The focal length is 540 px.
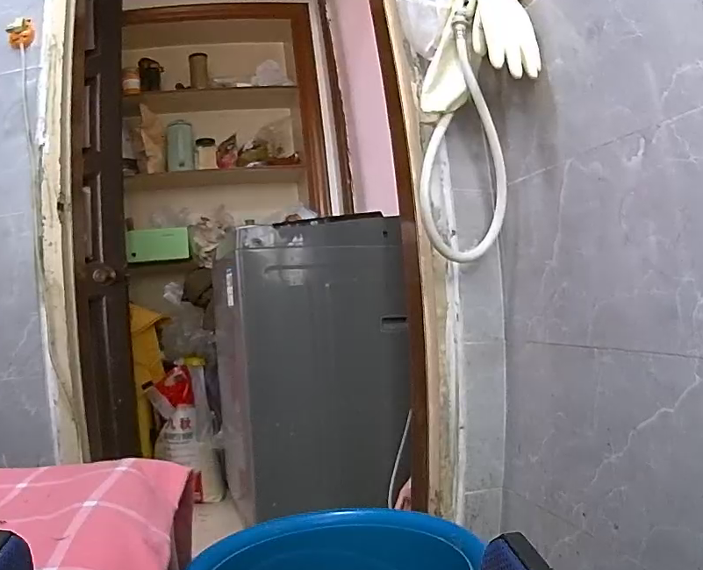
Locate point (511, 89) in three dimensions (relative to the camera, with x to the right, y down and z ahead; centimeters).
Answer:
(31.3, -37.8, 95.6)

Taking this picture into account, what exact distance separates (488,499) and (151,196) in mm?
1797

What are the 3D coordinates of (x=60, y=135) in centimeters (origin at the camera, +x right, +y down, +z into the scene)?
(-52.0, -30.0, 87.6)

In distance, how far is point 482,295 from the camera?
1.046m

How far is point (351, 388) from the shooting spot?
1.364 metres

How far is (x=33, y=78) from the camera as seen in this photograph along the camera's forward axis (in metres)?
0.852

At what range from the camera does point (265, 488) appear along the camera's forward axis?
1.277 metres

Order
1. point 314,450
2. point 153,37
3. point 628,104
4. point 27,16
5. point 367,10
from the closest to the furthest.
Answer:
point 628,104, point 27,16, point 314,450, point 367,10, point 153,37

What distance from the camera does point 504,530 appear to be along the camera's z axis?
3.319ft

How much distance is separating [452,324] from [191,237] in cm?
134.6

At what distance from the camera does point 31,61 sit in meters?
0.851

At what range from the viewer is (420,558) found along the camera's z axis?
0.493 meters

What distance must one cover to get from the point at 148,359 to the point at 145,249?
449mm

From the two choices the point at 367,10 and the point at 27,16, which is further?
the point at 367,10

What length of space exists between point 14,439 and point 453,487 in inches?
33.48

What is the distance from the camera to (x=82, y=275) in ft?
3.113

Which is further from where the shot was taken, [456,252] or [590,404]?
[456,252]

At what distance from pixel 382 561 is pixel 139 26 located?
240.2 cm

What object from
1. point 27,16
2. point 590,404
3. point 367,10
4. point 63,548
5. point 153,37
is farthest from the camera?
point 153,37

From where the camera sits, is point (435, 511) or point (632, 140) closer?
point (632, 140)

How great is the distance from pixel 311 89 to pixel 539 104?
1586 millimetres

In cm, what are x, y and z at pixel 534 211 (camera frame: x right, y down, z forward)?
(33.2, -13.9, 93.1)

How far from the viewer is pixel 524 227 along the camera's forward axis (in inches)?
38.00
